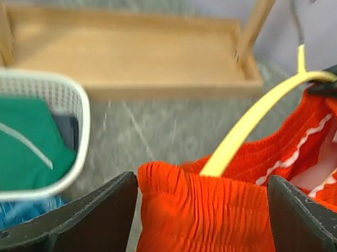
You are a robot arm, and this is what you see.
Current distance from fingertips to the gathered waistband at pixel (200, 230) in cm? Number only.
2.5
